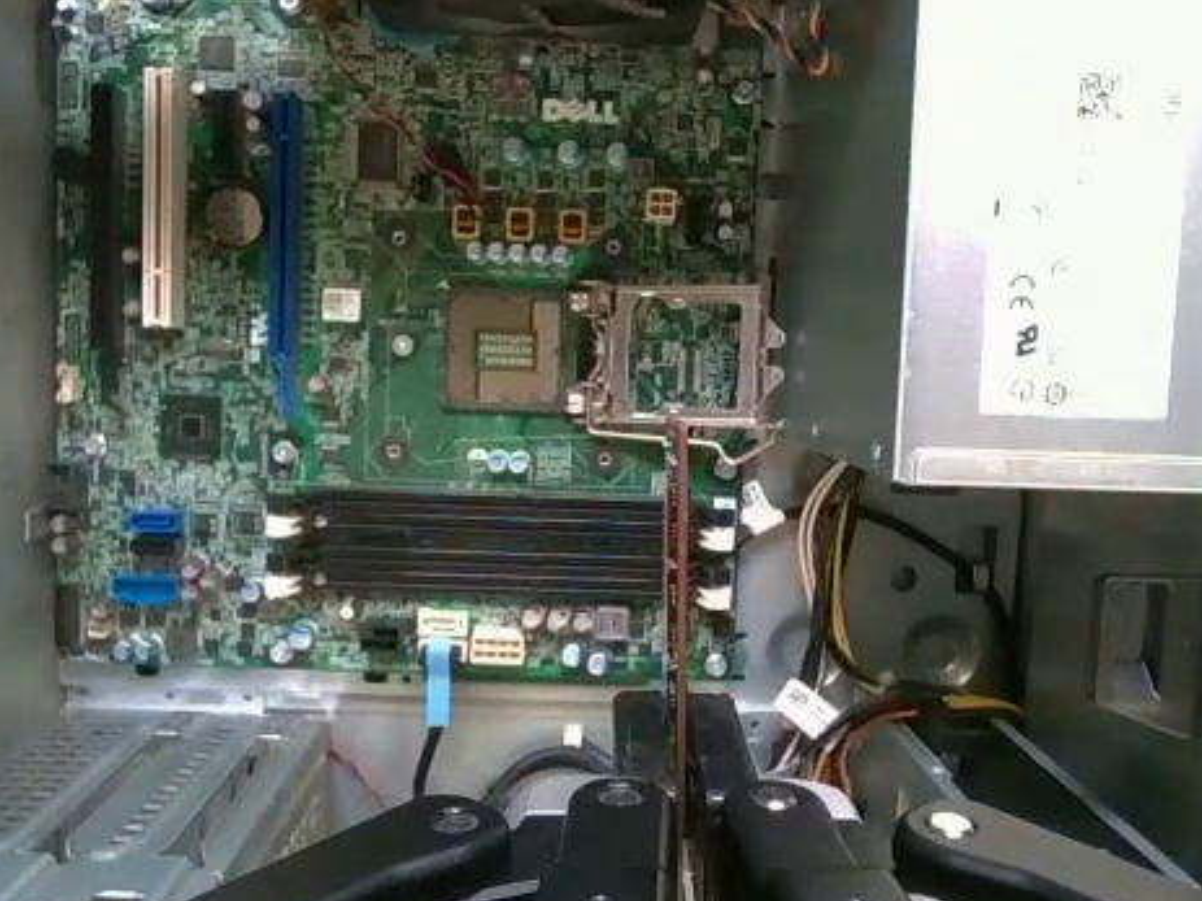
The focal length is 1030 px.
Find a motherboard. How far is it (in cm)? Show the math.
Location: (401, 292)
Opposite edges: (57, 320), (765, 335)
Apparent size = √((765 − 57)² + (335 − 320)²) = 708 px
Actual size ≈ 24.7 cm
Depth = focal length × actual size / apparent size = 1030 × 24.7 / 708 = 35.9 cm
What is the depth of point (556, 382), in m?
0.365
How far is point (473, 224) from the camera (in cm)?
35.5
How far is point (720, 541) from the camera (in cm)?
35.5
